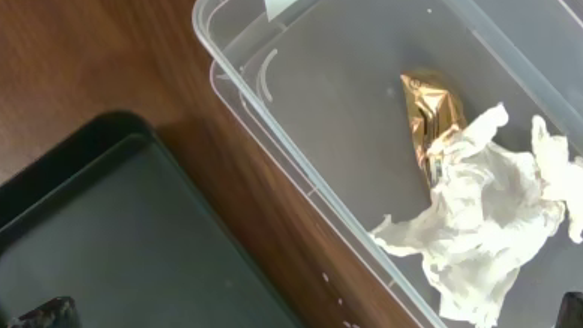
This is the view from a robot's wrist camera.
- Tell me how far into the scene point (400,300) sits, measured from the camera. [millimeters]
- I'd say 344 mm.
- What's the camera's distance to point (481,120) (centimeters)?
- Roughly 30.4 cm from the viewpoint.
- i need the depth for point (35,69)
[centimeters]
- Roughly 36.2 cm.
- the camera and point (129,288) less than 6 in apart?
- nope
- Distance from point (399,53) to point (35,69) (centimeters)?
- Roughly 26.7 cm.
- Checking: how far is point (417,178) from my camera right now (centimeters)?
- Somewhere near 35.1 cm.
